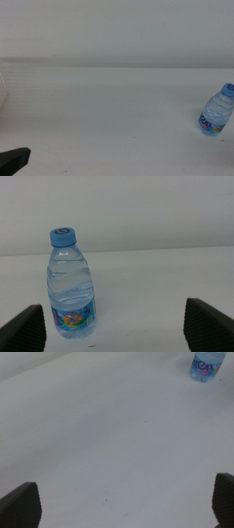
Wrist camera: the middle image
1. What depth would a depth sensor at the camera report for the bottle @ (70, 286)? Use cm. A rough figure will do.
29
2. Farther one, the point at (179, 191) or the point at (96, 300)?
point at (179, 191)
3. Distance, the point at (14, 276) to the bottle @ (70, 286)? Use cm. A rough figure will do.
26
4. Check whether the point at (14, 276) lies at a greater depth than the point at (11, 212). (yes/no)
No
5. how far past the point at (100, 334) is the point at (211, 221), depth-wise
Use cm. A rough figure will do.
29
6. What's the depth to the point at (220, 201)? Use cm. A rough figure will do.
61
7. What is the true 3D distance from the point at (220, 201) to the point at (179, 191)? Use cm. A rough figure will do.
12
